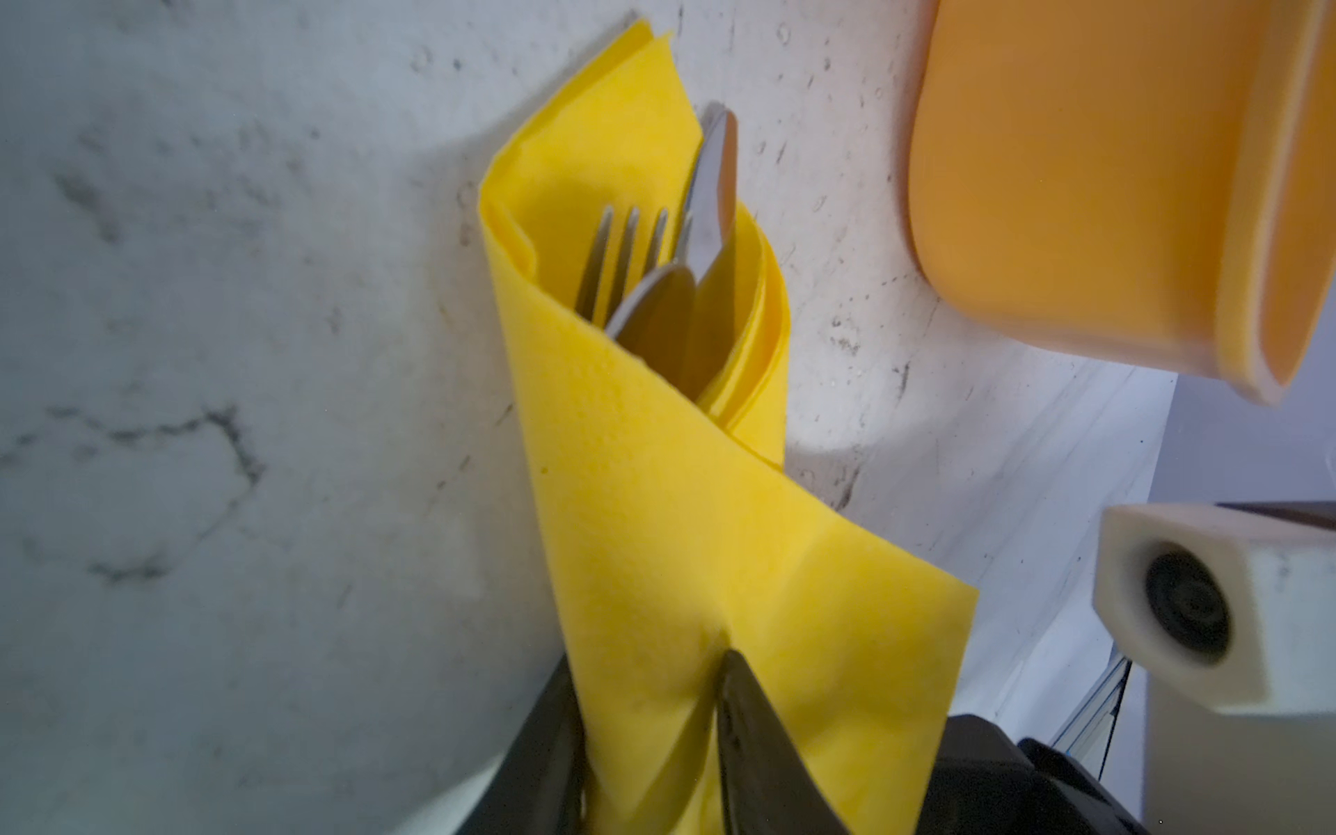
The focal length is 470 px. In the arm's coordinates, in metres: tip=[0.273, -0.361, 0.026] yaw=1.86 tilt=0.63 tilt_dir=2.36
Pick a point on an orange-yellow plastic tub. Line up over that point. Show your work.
Orange-yellow plastic tub: at (1124, 146)
Where the gripper would land: (651, 683)
Offset right in the picture ≈ 0.073 m
Offset up in the picture ≈ 0.095 m
Picture right, in the arm's axes = (cos(yaw), sin(yaw)) = (cos(1.86), sin(1.86)) = (-0.285, 0.958)
Picture up, in the arm's axes = (-sin(yaw), cos(yaw)) = (-0.958, -0.285)
Move = offset right × picture right + offset up × picture up = 0.073 × (-0.285, 0.958) + 0.095 × (-0.958, -0.285) = (-0.112, 0.043) m
Target = tip + move = (0.273, -0.361) + (-0.112, 0.043) = (0.161, -0.318) m
Distance to move = √((-0.112)² + 0.043²) = 0.120 m
Lined up already (within 0.02 m)? 0.120 ≥ 0.02, so no
